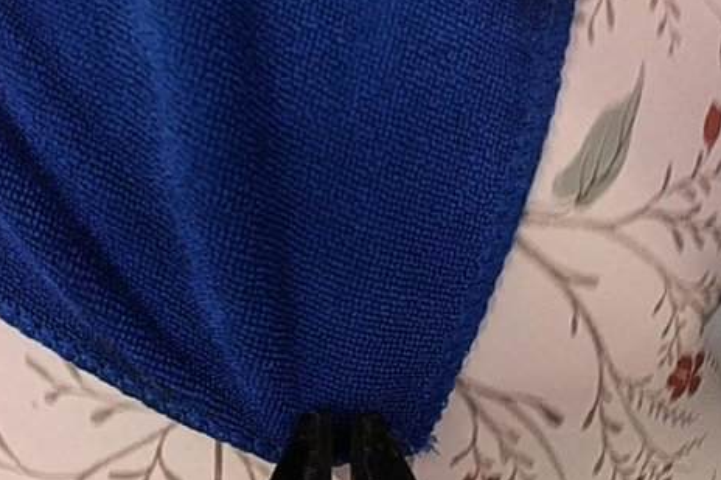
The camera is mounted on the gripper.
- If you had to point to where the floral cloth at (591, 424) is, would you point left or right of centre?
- right
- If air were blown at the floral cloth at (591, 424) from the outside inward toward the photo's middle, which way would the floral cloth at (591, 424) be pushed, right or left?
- left
